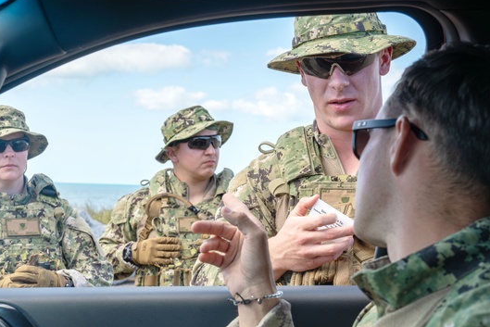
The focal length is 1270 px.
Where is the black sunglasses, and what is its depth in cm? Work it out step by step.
Pixel: (370, 124)
Edges: (351, 136), (424, 131)
Span in pixels = √((424 − 351)² + (136 − 131)²) = 73 px
Physical span ≈ 10.5 cm
Depth = focal length × physical span / span in pixels = 1270 × 10.5 / 73 = 182.7 cm
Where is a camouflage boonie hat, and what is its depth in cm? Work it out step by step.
Pixel: (338, 38)
Edges: (268, 62), (410, 38)
Span in pixels = √((410 − 268)² + (62 − 38)²) = 144 px
Physical span ≈ 28.8 cm
Depth = focal length × physical span / span in pixels = 1270 × 28.8 / 144 = 254.0 cm
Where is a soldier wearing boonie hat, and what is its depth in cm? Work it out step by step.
Pixel: (318, 151)
Edges: (282, 282), (353, 14)
Span in pixels = √((353 − 282)² + (282 − 14)²) = 277 px
Physical span ≈ 58.0 cm
Depth = focal length × physical span / span in pixels = 1270 × 58.0 / 277 = 265.9 cm
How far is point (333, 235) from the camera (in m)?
2.427
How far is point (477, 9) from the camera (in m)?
2.262
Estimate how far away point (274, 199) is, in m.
2.680
